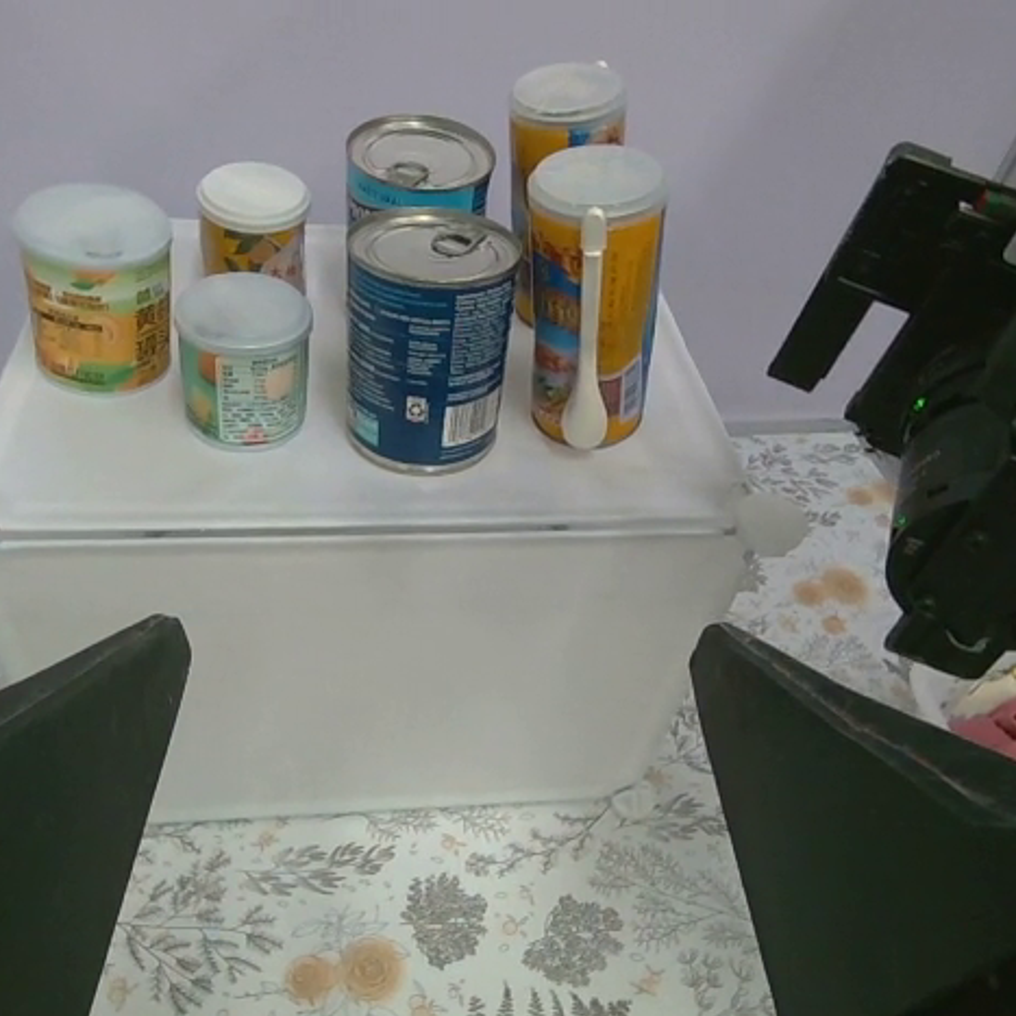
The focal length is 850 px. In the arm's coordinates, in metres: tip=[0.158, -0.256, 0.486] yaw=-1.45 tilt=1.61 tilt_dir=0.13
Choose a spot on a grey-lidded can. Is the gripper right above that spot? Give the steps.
Grey-lidded can: pixel (410, 162)
Spot straight below the gripper: below the picture
Error right in the picture ≈ -0.012 m
Error up in the picture ≈ 0.385 m
Picture right, in the arm's axes = (cos(yaw), sin(yaw)) = (cos(-1.45), sin(-1.45)) = (0.121, -0.993)
Picture up, in the arm's axes = (-sin(yaw), cos(yaw)) = (0.993, 0.121)
Move = error right × picture right + error up × picture up = -0.012 × (0.121, -0.993) + 0.385 × (0.993, 0.121) = (0.381, 0.059) m
New position = tip + move = (0.158, -0.256) + (0.381, 0.059) = (0.539, -0.197) m
Distance to move = √(0.381² + 0.059²) = 0.386 m
Lined up (within 0.02 m)? 0.386 ≥ 0.02, so no
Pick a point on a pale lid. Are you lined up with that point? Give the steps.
Pale lid: pixel (244, 196)
Spot straight below the gripper: below the picture
Error right in the picture ≈ -0.107 m
Error up in the picture ≈ 0.389 m
Picture right, in the arm's axes = (cos(yaw), sin(yaw)) = (cos(-1.45), sin(-1.45)) = (0.121, -0.993)
Picture up, in the arm's axes = (-sin(yaw), cos(yaw)) = (0.993, 0.121)
Move = error right × picture right + error up × picture up = -0.107 × (0.121, -0.993) + 0.389 × (0.993, 0.121) = (0.373, 0.153) m
New position = tip + move = (0.158, -0.256) + (0.373, 0.153) = (0.531, -0.103) m
Distance to move = √(0.373² + 0.153²) = 0.403 m
Lined up (within 0.02 m)? 0.403 ≥ 0.02, so no
